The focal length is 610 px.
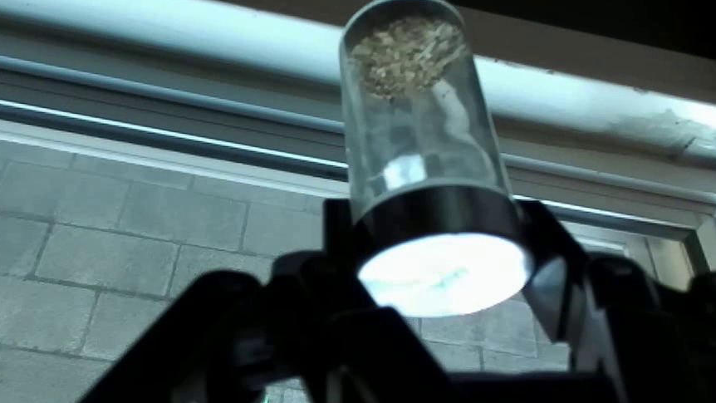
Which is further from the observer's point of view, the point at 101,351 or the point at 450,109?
the point at 101,351

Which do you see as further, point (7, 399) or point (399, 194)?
point (7, 399)

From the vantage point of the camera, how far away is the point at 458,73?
0.568 ft

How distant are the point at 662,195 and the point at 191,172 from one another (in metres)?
0.38

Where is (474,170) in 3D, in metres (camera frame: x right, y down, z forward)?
(0.028, -0.008, 0.152)

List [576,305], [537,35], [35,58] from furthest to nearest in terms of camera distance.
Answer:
[537,35]
[35,58]
[576,305]

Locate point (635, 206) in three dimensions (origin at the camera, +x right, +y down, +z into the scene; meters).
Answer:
(0.220, 0.003, 0.501)

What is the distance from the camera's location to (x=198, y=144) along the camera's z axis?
442 mm

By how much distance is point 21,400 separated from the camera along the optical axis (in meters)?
0.42

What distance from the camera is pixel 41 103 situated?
1.344 feet

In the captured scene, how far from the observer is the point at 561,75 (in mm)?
440

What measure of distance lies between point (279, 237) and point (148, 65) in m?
0.17

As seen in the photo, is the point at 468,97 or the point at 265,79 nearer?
the point at 468,97

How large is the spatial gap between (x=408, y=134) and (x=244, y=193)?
0.35 metres

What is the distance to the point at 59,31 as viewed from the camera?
421mm

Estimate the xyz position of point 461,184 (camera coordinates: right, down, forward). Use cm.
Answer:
(2.4, -0.4, 14.7)

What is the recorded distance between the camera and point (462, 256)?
14.7 centimetres

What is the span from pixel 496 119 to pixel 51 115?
1.087 feet

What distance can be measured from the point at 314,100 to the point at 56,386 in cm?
27.8

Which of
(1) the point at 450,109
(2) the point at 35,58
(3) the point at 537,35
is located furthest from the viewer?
(3) the point at 537,35

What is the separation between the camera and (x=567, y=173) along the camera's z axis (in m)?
0.49

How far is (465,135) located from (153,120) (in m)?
0.32

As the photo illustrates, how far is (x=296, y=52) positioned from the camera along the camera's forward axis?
430 mm
